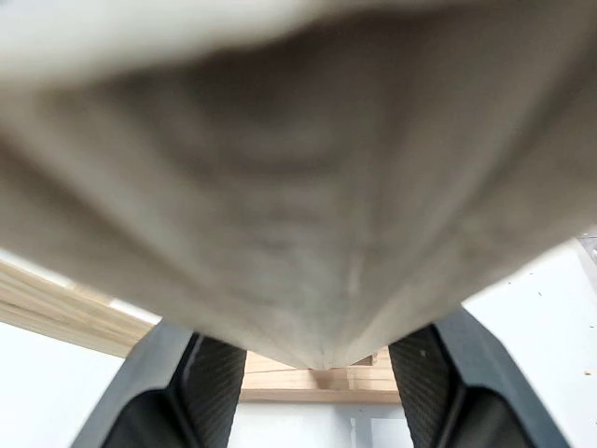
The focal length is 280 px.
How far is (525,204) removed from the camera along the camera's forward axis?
0.039m

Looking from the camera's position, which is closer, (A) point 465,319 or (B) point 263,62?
(B) point 263,62

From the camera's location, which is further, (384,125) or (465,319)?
(465,319)

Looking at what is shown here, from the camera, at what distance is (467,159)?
1.34 inches

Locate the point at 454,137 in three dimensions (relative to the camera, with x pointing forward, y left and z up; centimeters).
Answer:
(3.2, -1.7, 1.2)

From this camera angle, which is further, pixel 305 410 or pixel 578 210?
pixel 305 410

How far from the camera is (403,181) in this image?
3.5 cm

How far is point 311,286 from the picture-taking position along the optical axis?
0.049m

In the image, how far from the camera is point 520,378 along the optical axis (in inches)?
2.07

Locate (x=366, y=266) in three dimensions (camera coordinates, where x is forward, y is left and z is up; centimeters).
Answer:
(4.5, -0.9, -0.4)

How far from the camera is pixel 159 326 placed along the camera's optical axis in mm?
64

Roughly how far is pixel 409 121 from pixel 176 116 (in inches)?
0.98

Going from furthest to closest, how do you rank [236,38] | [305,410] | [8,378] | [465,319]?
[8,378] → [305,410] → [465,319] → [236,38]

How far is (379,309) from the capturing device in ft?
0.181

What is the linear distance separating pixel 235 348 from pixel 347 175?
0.059 metres

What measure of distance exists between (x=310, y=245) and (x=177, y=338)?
0.129ft

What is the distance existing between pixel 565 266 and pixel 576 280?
0.017 meters

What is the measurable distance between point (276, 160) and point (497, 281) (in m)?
0.051

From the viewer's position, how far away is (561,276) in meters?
0.267

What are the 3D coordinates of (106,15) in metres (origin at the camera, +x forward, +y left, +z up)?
(0.031, 0.023, 0.025)

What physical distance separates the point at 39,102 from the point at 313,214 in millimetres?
36

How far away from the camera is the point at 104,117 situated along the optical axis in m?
0.031

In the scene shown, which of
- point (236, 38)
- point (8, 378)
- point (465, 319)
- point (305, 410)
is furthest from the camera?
point (8, 378)
